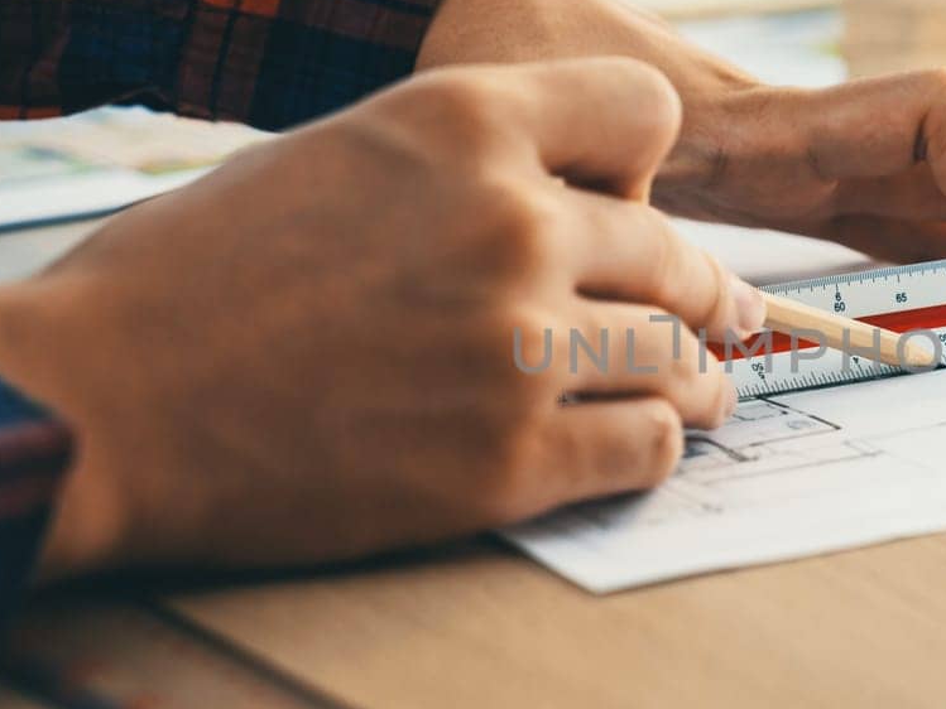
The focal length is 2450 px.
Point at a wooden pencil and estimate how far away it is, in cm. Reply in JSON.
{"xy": [845, 333], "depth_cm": 43.1}
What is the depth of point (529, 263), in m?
0.37
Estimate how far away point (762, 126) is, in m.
0.51
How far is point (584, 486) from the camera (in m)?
0.38
